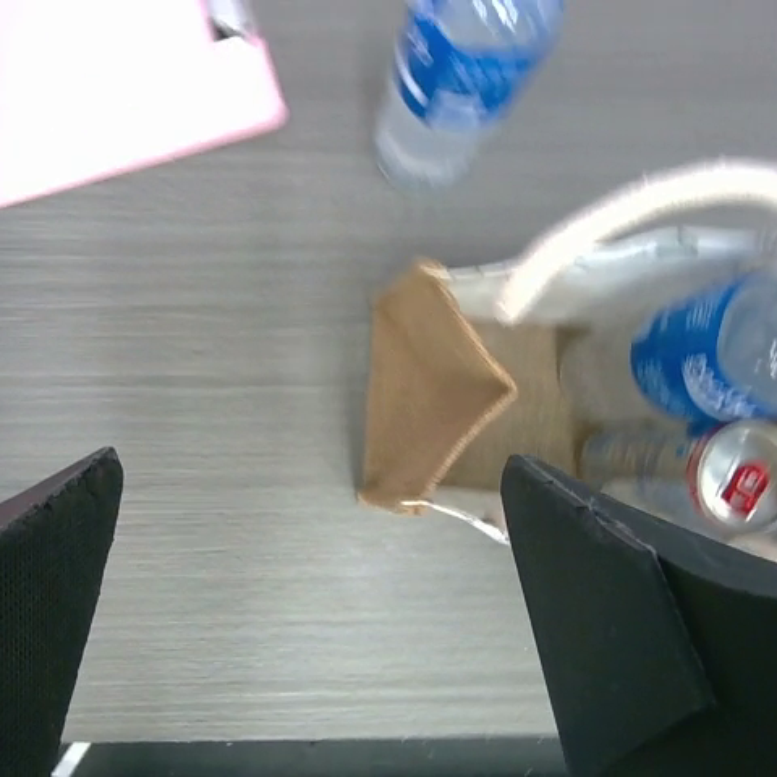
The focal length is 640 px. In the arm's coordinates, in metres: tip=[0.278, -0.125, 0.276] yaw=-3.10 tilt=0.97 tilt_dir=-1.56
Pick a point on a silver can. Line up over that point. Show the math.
Silver can: pixel (735, 478)
Going straight down, the gripper lands at: (301, 457)
Error right in the picture ~ 0.195 m
Error up in the picture ~ -0.008 m
Picture right, in the arm's axes = (cos(yaw), sin(yaw)) = (cos(-3.10), sin(-3.10)) = (-0.999, -0.042)
Picture up, in the arm's axes = (-sin(yaw), cos(yaw)) = (0.042, -0.999)
Move = error right * picture right + error up * picture up = 0.195 * (-0.999, -0.042) + (-0.008) * (0.042, -0.999) = (-0.195, 0.000) m
New position = tip + move = (0.278, -0.125) + (-0.195, 0.000) = (0.083, -0.125) m
Distance to move = sqrt((-0.195)**2 + 0.000**2) = 0.195 m
Lined up to begin with (within 0.02 m)? 0.195 >= 0.02, so no
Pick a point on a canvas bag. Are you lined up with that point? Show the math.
Canvas bag: pixel (465, 395)
Going straight down, the gripper lands at: (301, 457)
Error right in the picture ~ 0.072 m
Error up in the picture ~ 0.030 m
Picture right, in the arm's axes = (cos(yaw), sin(yaw)) = (cos(-3.10), sin(-3.10)) = (-0.999, -0.042)
Picture up, in the arm's axes = (-sin(yaw), cos(yaw)) = (0.042, -0.999)
Move = error right * picture right + error up * picture up = 0.072 * (-0.999, -0.042) + 0.030 * (0.042, -0.999) = (-0.071, -0.033) m
New position = tip + move = (0.278, -0.125) + (-0.071, -0.033) = (0.207, -0.158) m
Distance to move = sqrt((-0.071)**2 + (-0.033)**2) = 0.078 m
Lined up (within 0.02 m)? 0.078 >= 0.02, so no
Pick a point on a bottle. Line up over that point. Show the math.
Bottle: pixel (756, 347)
Going straight down, the gripper lands at: (301, 457)
Error right in the picture ~ 0.177 m
Error up in the picture ~ 0.046 m
Picture right, in the arm's axes = (cos(yaw), sin(yaw)) = (cos(-3.10), sin(-3.10)) = (-0.999, -0.042)
Picture up, in the arm's axes = (-sin(yaw), cos(yaw)) = (0.042, -0.999)
Move = error right * picture right + error up * picture up = 0.177 * (-0.999, -0.042) + 0.046 * (0.042, -0.999) = (-0.175, -0.053) m
New position = tip + move = (0.278, -0.125) + (-0.175, -0.053) = (0.103, -0.178) m
Distance to move = sqrt((-0.175)**2 + (-0.053)**2) = 0.183 m
Lined up to begin with (within 0.02 m)? 0.183 >= 0.02, so no
